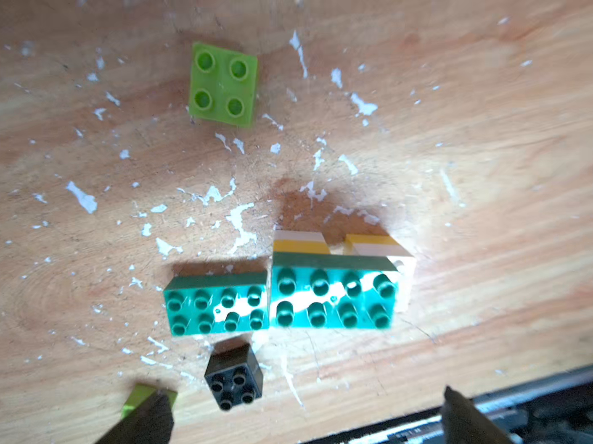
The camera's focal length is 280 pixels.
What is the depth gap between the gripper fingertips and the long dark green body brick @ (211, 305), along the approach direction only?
The long dark green body brick @ (211, 305) is 8.3 centimeters ahead.

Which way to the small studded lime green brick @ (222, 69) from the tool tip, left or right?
Left.

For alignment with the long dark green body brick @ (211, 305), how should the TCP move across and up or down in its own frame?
The in-plane displacement from the gripper axis to the long dark green body brick @ (211, 305) amounts to 5.8 centimeters left and 2.6 centimeters down.

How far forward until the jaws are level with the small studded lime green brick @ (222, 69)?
10.2 centimeters or so.

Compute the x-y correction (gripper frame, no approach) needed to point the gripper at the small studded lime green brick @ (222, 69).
To line the gripper up with the small studded lime green brick @ (222, 69) in its own frame, it should move 4.0 centimeters left and 9.8 centimeters up.

